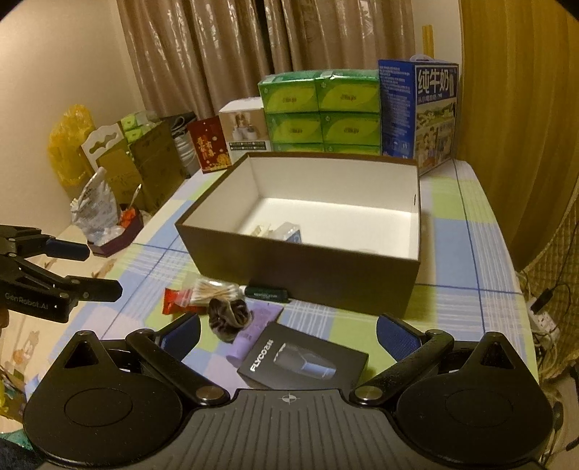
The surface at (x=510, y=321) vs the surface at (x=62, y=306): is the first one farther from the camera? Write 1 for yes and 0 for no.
1
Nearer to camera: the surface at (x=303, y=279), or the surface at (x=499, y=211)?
surface at (x=303, y=279)
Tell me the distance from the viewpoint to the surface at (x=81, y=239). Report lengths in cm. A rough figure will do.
118
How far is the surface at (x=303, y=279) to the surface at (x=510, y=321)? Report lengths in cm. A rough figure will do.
32
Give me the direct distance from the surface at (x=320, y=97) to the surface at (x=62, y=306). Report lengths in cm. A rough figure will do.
57
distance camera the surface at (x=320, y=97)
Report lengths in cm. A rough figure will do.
51
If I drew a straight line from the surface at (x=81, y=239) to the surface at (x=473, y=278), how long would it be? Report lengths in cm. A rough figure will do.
167
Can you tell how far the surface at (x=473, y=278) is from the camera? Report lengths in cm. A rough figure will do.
36
